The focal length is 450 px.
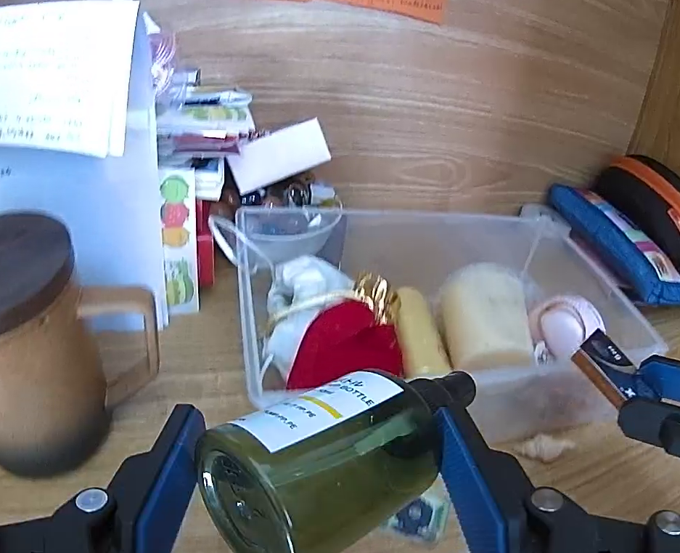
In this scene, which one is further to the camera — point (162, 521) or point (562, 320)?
point (562, 320)

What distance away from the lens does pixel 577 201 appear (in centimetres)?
45.3

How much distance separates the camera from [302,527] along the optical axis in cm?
8.0

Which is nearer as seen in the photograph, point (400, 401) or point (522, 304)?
point (400, 401)

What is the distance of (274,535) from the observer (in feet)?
0.269

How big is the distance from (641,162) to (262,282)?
0.446m

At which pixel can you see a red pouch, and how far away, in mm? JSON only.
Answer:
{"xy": [350, 344], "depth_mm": 226}

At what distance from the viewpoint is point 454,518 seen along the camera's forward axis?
0.207 m

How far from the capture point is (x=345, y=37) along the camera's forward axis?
1.108 feet

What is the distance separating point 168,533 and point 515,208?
506mm

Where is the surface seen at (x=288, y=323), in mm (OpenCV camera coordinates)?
(-27, 25, 236)

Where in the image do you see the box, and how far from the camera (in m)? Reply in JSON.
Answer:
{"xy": [600, 362], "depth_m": 0.162}

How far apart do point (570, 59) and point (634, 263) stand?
226 millimetres

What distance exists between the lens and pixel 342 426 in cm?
9.6

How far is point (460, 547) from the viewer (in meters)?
0.193

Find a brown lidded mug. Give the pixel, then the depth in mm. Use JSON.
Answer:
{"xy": [10, 338], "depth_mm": 132}

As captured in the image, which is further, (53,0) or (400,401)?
(53,0)

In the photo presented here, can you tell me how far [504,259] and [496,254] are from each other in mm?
10

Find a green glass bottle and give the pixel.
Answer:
(322, 467)

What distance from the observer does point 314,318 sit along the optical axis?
21.8 cm

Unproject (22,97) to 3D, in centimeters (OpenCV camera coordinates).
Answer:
(-14.3, -8.4, 15.4)
